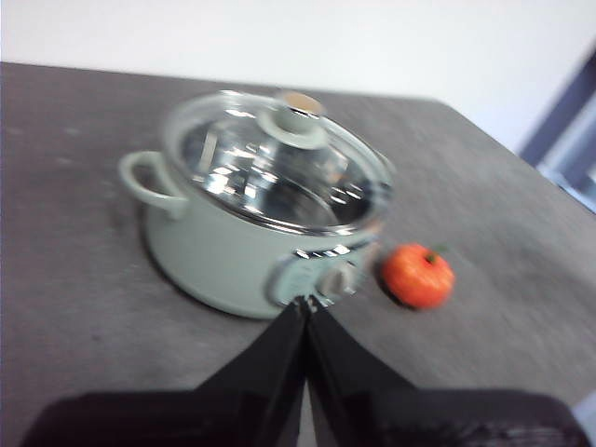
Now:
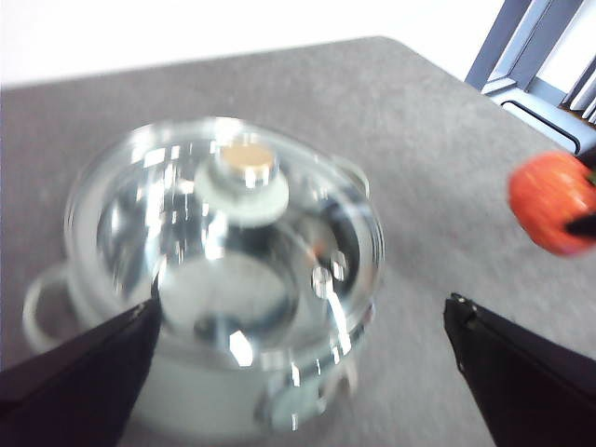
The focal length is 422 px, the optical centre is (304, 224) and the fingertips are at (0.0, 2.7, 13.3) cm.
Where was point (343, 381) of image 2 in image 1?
[339, 276]
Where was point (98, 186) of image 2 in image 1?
[190, 112]
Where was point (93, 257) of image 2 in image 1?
[177, 147]
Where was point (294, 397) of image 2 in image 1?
[299, 274]
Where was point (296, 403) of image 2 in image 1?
[298, 283]
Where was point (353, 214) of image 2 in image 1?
[372, 179]
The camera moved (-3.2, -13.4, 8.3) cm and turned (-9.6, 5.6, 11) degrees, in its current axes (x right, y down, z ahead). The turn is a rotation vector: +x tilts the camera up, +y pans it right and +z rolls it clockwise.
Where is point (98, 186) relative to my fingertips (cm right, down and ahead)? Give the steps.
In image 1: (190, 112)
Lens distortion: small
With the camera's turn undone = (190, 112) rotated by (9.6, -5.6, -11) degrees = (108, 58)
Disparity in y = 58 - 186 = -128 px
Pixels from centre = 58 - 224 = -166 px
Depth = (focal length × move down - pixels from centre × move ahead) / disparity = (422 × (-13.4) - (-166) × 8.3) / (-128) = (-5654.8 - (-1377.8)) / (-128) = -4277 / (-128) = 33.4 cm
Right of the camera = (x - centre x) × depth / focal length = (98 - 304) × 33.4 / 422 = -16.3 cm
Down from the camera = (y - centre y) × depth / focal length = (186 - 224) × 33.4 / 422 = -3.0 cm
From the fingertips = (right, down, depth) - fingertips = (-16.3, -3.0, 33.4) - (0.0, 2.7, 13.3) = (-16.3, -5.7, 20.1) cm
Is that point where the fingertips would close? no
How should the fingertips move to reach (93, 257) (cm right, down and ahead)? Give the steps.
In image 1: (177, 147)
Lens distortion: small
With the camera's turn undone = (177, 147) rotated by (9.6, -5.6, -11) degrees = (103, 99)
Disparity in y = 99 - 257 = -158 px
Pixels from centre = 99 - 224 = -125 px
Depth = (focal length × move down - pixels from centre × move ahead) / disparity = (422 × (-13.4) - (-125) × 8.3) / (-158) = (-5654.8 - (-1037.5)) / (-158) = -4617.3 / (-158) = 29.2 cm
Right of the camera = (x - centre x) × depth / focal length = (93 - 304) × 29.2 / 422 = -14.6 cm
Down from the camera = (y - centre y) × depth / focal length = (257 - 224) × 29.2 / 422 = 2.3 cm
From the fingertips = (right, down, depth) - fingertips = (-14.6, 2.3, 29.2) - (0.0, 2.7, 13.3) = (-14.6, -0.4, 15.9) cm
Is that point where the fingertips would close? no
